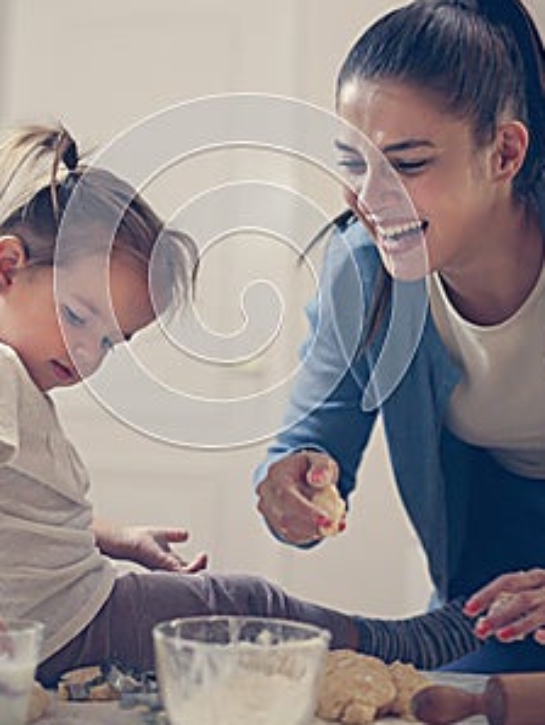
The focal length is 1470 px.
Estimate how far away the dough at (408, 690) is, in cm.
100.9
